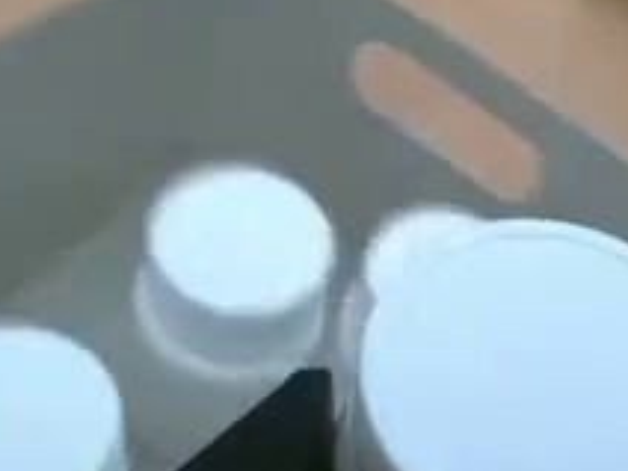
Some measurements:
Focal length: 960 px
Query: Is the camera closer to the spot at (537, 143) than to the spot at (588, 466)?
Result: no
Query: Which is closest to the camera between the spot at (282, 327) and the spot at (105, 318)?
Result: spot at (282, 327)
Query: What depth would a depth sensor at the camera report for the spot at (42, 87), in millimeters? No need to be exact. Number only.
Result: 211
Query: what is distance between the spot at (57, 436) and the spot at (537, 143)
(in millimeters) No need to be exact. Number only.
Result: 128
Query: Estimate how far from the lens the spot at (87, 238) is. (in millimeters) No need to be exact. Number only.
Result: 262
